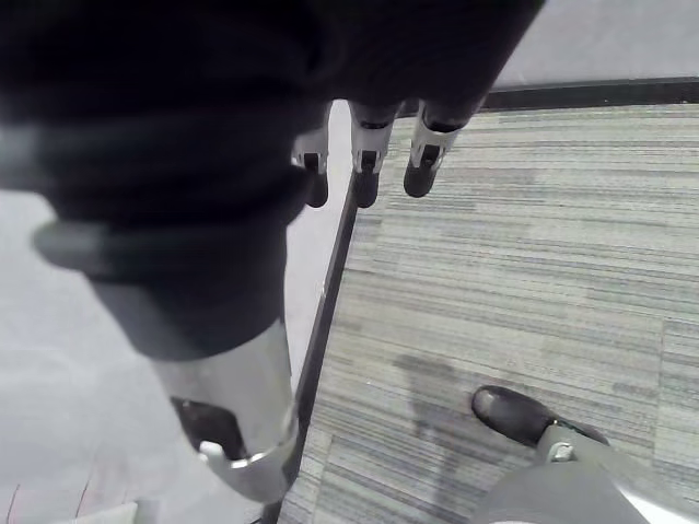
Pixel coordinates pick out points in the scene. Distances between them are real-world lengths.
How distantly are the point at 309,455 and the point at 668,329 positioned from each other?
64.0 cm

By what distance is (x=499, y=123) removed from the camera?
0.734 m

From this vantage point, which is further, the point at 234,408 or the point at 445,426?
the point at 445,426

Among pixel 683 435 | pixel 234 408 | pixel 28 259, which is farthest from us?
pixel 683 435

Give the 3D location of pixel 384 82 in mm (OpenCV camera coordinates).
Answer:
(6, -31, 60)

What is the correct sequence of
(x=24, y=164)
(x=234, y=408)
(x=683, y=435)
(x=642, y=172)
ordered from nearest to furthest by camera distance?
(x=24, y=164) < (x=234, y=408) < (x=683, y=435) < (x=642, y=172)

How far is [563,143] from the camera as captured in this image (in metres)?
0.662

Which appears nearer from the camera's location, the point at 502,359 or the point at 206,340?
the point at 206,340

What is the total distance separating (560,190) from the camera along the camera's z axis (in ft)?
2.079

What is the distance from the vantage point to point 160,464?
14.03 inches

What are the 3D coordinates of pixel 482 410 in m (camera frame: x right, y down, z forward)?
(0.222, 0.248, 0.552)

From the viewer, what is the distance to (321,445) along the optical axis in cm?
63.7

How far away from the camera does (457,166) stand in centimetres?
73.6

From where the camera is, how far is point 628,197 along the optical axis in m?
0.586

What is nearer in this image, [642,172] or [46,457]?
[46,457]

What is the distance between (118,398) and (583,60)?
80.3 cm

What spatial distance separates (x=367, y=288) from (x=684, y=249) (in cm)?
52.8

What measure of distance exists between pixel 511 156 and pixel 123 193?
30.45 inches

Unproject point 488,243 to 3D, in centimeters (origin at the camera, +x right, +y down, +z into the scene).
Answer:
(26.7, -3.6, 65.1)

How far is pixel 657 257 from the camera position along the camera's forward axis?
0.539 m

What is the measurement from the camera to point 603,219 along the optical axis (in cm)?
58.9

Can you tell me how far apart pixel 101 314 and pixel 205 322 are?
31.8 cm

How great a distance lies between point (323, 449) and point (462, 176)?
62.6 cm
